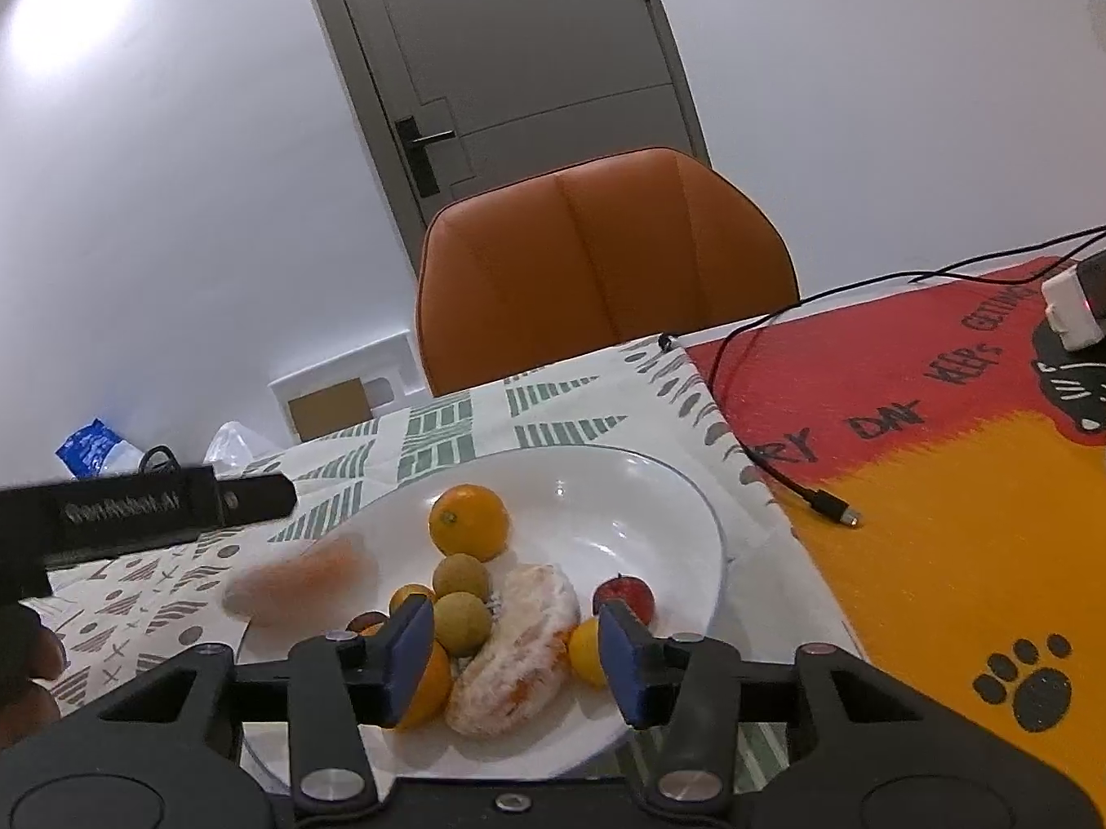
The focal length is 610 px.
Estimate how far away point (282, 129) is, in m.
1.405
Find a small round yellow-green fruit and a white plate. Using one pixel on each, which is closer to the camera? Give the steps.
Small round yellow-green fruit: at (461, 622), depth ≈ 23.0 cm
White plate: at (597, 512), depth ≈ 27.4 cm
Comparison: 23.0 < 27.4
Answer: small round yellow-green fruit
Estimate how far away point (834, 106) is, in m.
0.811
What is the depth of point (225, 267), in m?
1.572
